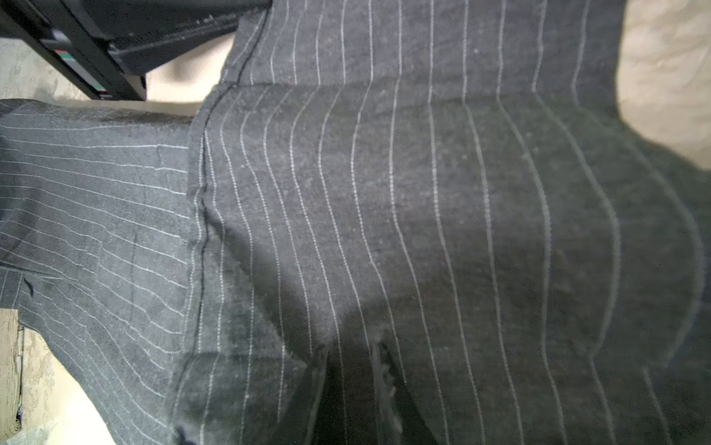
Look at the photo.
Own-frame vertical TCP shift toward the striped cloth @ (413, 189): up
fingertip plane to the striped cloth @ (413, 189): 20 mm
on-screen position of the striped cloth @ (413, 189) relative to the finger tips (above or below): above
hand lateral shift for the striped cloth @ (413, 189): right by 22 mm
